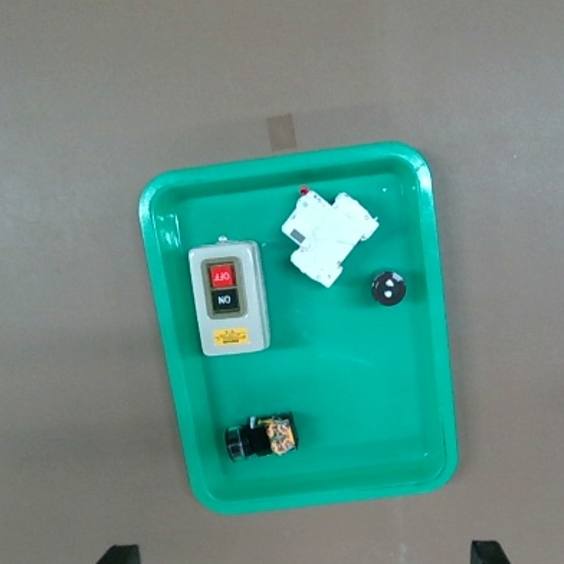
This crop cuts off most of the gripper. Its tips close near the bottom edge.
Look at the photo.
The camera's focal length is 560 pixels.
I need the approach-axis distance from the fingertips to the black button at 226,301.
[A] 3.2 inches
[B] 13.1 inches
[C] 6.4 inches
[B]
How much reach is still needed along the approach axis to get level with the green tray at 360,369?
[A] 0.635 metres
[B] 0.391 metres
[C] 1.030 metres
[B]
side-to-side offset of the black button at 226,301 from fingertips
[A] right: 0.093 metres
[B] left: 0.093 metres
[B]
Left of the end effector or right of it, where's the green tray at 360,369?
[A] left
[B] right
[B]
